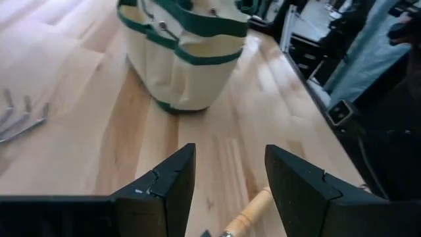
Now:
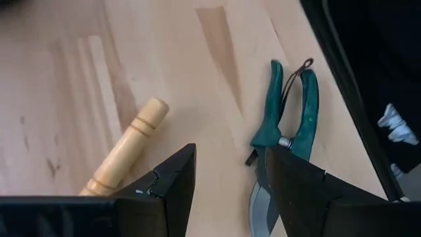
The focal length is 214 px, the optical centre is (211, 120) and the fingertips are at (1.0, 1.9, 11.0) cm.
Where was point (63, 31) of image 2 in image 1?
[218, 131]
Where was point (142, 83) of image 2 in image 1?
[258, 171]
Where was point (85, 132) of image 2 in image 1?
[228, 190]
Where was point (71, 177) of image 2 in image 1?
[219, 213]
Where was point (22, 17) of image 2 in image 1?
[203, 120]
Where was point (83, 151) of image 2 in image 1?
[226, 200]
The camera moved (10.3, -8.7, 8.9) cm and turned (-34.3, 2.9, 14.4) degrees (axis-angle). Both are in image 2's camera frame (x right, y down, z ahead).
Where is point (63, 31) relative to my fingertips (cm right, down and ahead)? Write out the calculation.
Match in image 1: (218, 131)
Lens distortion: small
Without the rotation = (218, 131) rotated by (34.3, -2.9, -14.4) degrees = (192, -10)
Shift in x = 192 − 63 = 129 px
Pixels from centre = 192 − 211 = -19 px
Depth = (focal length × move right − pixels from centre × move ahead) ÷ shift = (214 × 10.3 − (-19) × 8.9) ÷ 129 = (2204.2 − (-169.1)) ÷ 129 = 2373.3 ÷ 129 = 18.4 cm
Right of the camera ≈ -12.9 cm
Down from the camera ≈ -7.7 cm
Offset = (right, down, depth) − fingertips = (-12.9, -7.7, 18.4) − (1.0, 1.9, 11.0) = (-13.9, -9.6, 7.4) cm
Between the fingers? no
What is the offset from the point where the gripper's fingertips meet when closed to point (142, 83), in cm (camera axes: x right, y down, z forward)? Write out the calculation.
Match in image 1: (258, 171)
Lens distortion: small
Without the rotation = (258, 171) rotated by (34.3, -2.9, -14.4) degrees = (244, 27)
Shift in x = 244 − 142 = 102 px
Pixels from centre = 244 − 211 = 33 px
Depth = (focal length × move right − pixels from centre × move ahead) ÷ shift = (214 × 10.3 − 33 × 8.9) ÷ 102 = (2204.2 − 293.7) ÷ 102 = 1910.5 ÷ 102 = 18.7 cm
Right of the camera = (x − centre x) × depth ÷ focal length = (142 − 211) × 18.7 ÷ 214 = -6.0 cm
Down from the camera = (y − centre y) × depth ÷ focal length = (83 − 120) × 18.7 ÷ 214 = -3.2 cm
Offset = (right, down, depth) − fingertips = (-6.0, -3.2, 18.7) − (1.0, 1.9, 11.0) = (-7.0, -5.1, 7.7) cm
Between the fingers? no
